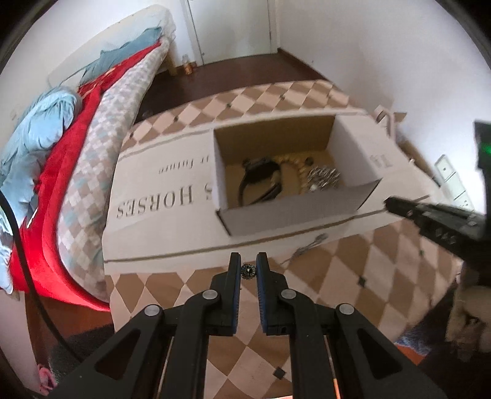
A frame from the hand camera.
How far is the checkered blanket at (353, 276) from where the picture was taken? Use cm.
Answer: 19.2
Is the spot at pixel (324, 285) more in the foreground than the spot at pixel (290, 189)?
Answer: Yes.
What depth would a depth sensor at the camera report for the spot at pixel (114, 157)? Use cm.
Answer: 39.3
From the viewpoint of this shot, is the spot at pixel (193, 70) under 90 cm away?
Answer: No.
Find the difference in distance from the camera, the spot at pixel (144, 113) versus the spot at pixel (399, 244). Use cm.
Answer: 96.1
